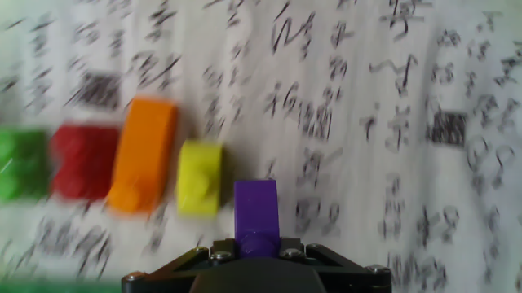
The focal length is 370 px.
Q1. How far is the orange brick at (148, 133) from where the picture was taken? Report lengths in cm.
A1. Maybe 28.3cm.

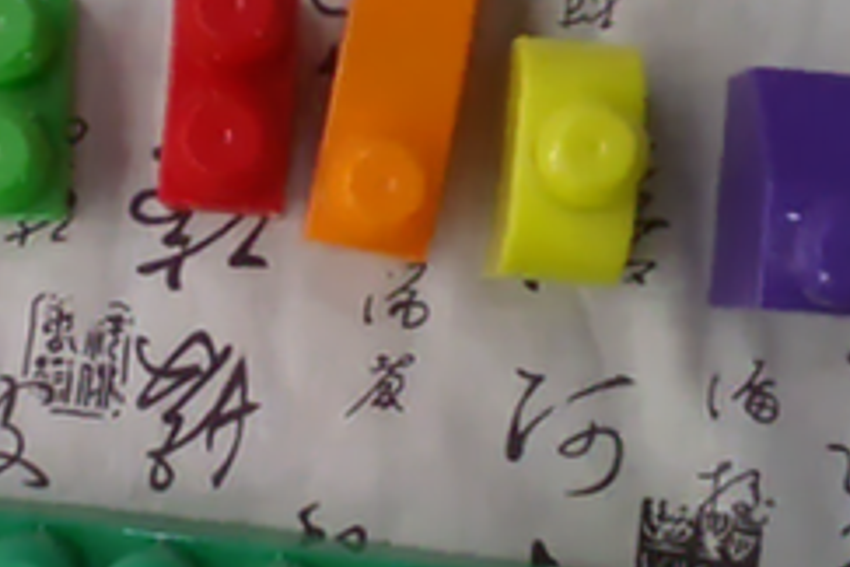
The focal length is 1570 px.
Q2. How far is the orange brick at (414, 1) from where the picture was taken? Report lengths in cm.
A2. Maybe 38.9cm.

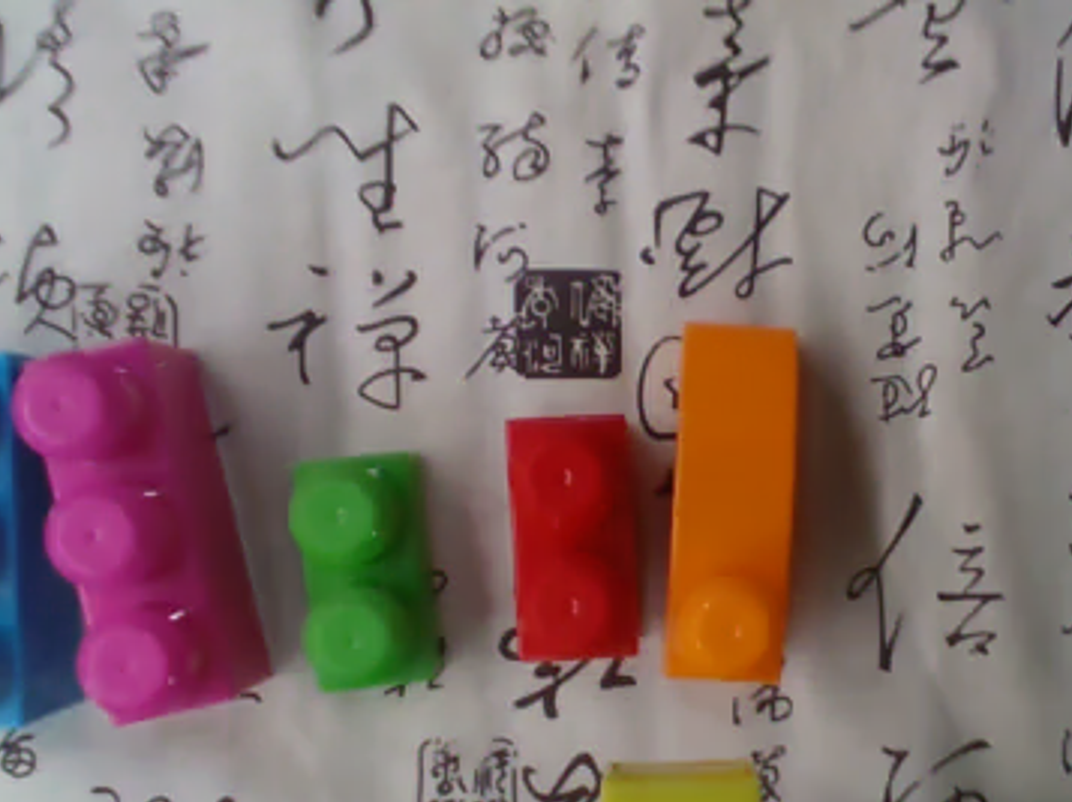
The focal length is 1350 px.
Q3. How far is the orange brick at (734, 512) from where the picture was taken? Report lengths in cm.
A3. Maybe 34.4cm.

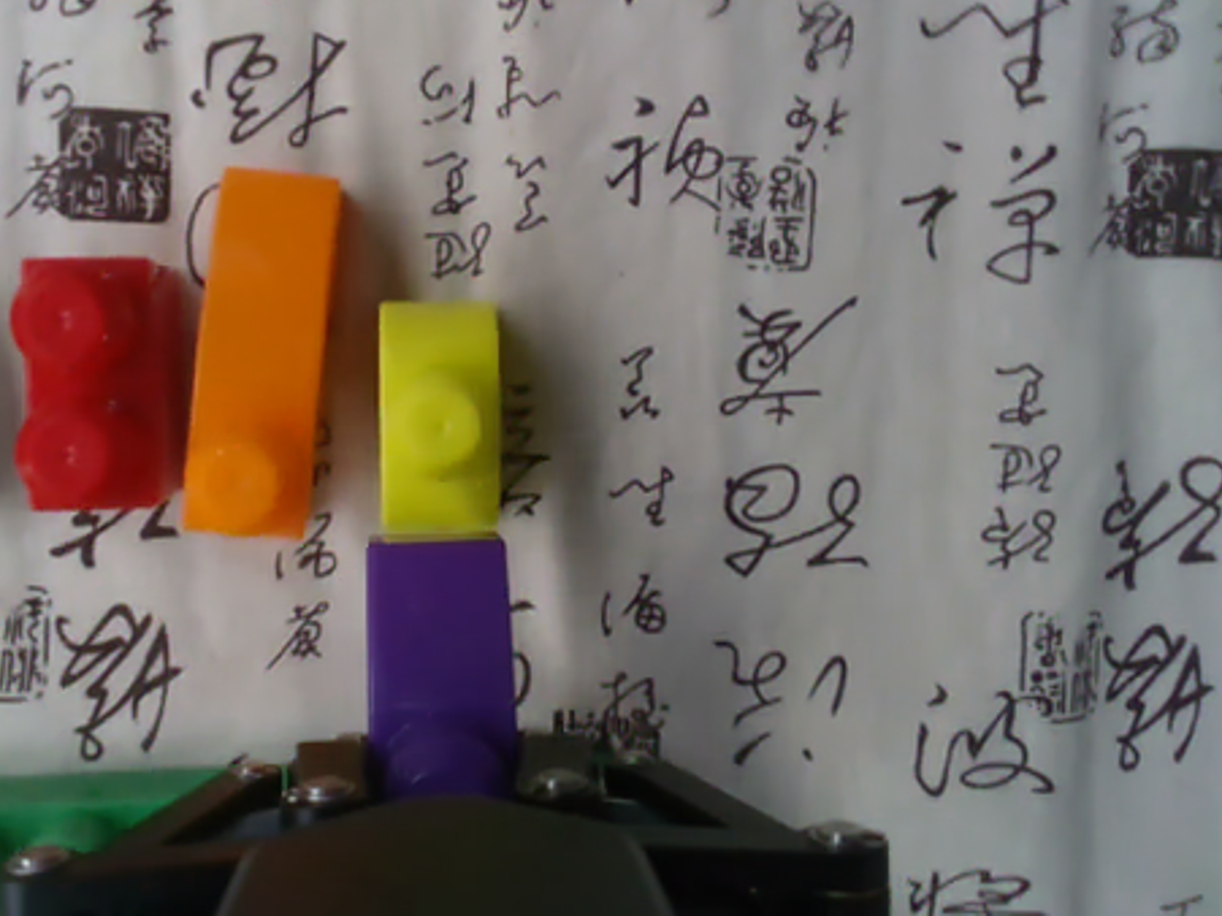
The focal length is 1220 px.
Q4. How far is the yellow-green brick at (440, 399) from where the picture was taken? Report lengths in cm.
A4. Maybe 28.7cm.

